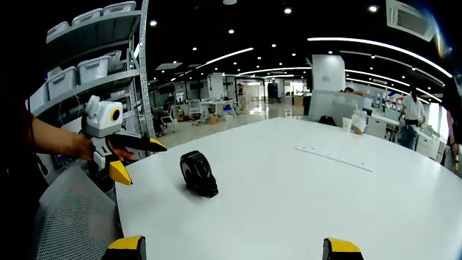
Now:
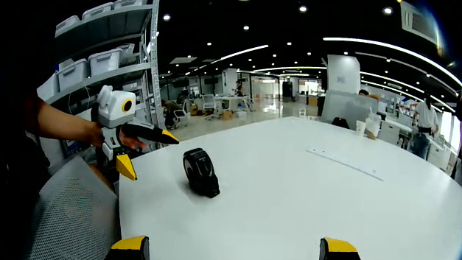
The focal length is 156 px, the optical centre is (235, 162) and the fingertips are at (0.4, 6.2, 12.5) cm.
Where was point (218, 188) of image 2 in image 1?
[216, 188]
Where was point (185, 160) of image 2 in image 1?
[182, 163]
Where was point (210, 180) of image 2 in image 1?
[208, 180]
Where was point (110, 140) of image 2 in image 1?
[101, 149]
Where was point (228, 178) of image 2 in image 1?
[224, 179]
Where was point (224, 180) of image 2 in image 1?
[221, 180]
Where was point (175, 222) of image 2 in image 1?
[174, 223]
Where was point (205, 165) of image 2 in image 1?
[203, 166]
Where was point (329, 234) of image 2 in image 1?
[330, 234]
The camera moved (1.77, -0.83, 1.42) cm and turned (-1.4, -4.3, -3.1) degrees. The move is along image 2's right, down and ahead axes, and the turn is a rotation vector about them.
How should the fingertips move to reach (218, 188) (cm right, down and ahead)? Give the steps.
Same point in image 1: (216, 188)
Lens distortion: small
With the camera's turn undone = (216, 188) rotated by (1.4, 4.3, 3.1) degrees = (227, 183)
Disparity in x = 227 - 218 = 9 px, too small to triangulate
Depth by eye ~ 33.1 cm
Right of the camera = (x - centre x) * depth / focal length = (218 - 235) * 33.1 / 156 = -3.6 cm
Down from the camera = (y - centre y) * depth / focal length = (188 - 162) * 33.1 / 156 = 5.5 cm
Offset = (right, down, depth) - fingertips = (-3.6, 5.5, 33.1) - (0.4, 6.2, 12.5) = (-4.0, -0.7, 20.6) cm
If I closed now, would that point be between the fingertips? no
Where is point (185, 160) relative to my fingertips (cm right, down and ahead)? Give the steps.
Same point in image 1: (182, 163)
Lens distortion: small
With the camera's turn undone = (182, 163) rotated by (1.4, 4.3, 3.1) degrees = (195, 157)
Disparity in x = 195 - 185 = 10 px
Pixels from centre = 195 - 235 = -40 px
Depth = (focal length * move right - pixels from centre * move ahead) / disparity = (156 * 1.77 - (-40) * 1.42) / 10 = (276.12 - (-56.8)) / 10 = 332.92 / 10 = 33.3 cm
Right of the camera ~ -11.1 cm
Down from the camera ~ -0.4 cm
Offset = (right, down, depth) - fingertips = (-11.1, -0.4, 33.3) - (0.4, 6.2, 12.5) = (-11.5, -6.6, 20.8) cm
If I closed now, would that point be between the fingertips? no
